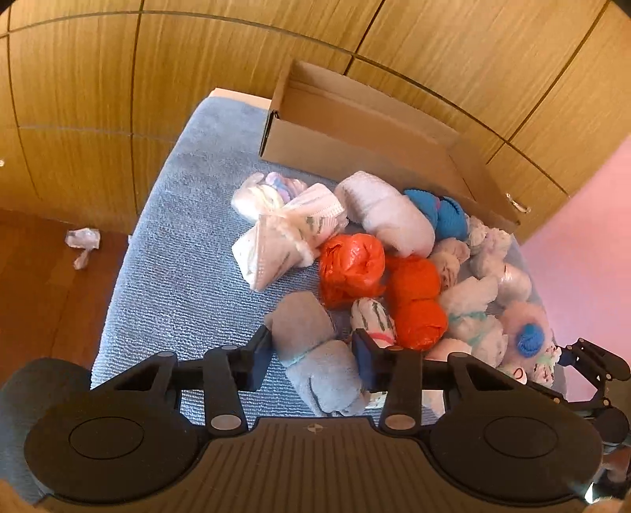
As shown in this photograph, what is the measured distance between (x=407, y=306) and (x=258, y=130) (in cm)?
23.5

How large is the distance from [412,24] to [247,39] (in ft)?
0.803

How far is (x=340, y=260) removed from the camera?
0.608 feet

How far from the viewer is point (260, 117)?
302mm

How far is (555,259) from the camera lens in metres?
0.621

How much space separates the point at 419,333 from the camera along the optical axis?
0.166 m

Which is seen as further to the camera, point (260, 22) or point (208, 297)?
point (260, 22)

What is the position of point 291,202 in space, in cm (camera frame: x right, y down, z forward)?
(-1.8, -4.6, 20.2)

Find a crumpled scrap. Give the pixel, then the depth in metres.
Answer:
(83, 241), 0.635 metres

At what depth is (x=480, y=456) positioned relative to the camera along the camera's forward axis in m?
0.045

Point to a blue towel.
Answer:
(178, 245)

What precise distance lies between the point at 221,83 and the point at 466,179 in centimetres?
42.5

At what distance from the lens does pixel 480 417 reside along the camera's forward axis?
57mm

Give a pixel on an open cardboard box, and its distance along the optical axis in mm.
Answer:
[355,130], 372 mm

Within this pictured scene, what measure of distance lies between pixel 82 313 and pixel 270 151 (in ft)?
2.288

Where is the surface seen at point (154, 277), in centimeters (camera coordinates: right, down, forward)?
(-10.1, 0.5, 16.3)

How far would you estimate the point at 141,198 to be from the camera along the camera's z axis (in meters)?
0.586

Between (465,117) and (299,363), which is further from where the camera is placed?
(465,117)

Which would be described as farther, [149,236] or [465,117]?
[465,117]

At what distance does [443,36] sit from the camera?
30.9 centimetres
